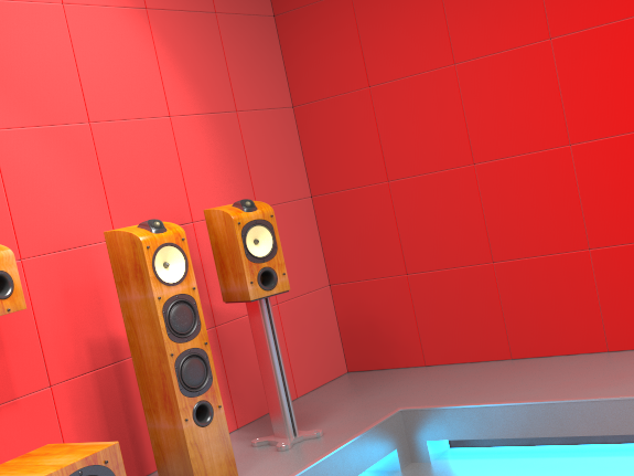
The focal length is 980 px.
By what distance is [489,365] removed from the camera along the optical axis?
4.88 metres

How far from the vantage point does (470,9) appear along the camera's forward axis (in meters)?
4.73

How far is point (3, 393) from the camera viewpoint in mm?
3619

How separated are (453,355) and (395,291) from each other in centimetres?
46

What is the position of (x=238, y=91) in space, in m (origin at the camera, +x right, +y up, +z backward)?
(-0.40, 0.74, -5.01)

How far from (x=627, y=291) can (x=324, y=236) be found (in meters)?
1.69

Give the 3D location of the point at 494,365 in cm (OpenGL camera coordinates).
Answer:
(89, -64, -486)

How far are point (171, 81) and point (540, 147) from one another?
1769 millimetres

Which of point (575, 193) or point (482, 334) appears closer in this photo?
point (575, 193)

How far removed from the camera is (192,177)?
4635mm

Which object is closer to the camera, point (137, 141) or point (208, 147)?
point (137, 141)

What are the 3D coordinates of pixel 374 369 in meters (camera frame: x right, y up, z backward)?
(0.32, -0.72, -5.36)

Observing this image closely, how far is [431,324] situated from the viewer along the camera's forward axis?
512 cm

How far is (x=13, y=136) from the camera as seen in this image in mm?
3827

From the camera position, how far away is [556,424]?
13.0 feet

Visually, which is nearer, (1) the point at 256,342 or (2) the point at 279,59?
(1) the point at 256,342

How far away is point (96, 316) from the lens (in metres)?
4.03

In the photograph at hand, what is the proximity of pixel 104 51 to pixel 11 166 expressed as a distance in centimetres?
76

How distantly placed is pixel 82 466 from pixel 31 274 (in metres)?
0.98

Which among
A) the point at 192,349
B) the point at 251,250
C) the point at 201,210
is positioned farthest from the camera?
the point at 201,210

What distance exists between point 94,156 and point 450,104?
1779 mm

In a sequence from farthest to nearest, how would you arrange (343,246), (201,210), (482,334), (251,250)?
1. (343,246)
2. (482,334)
3. (201,210)
4. (251,250)

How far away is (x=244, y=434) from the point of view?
177 inches
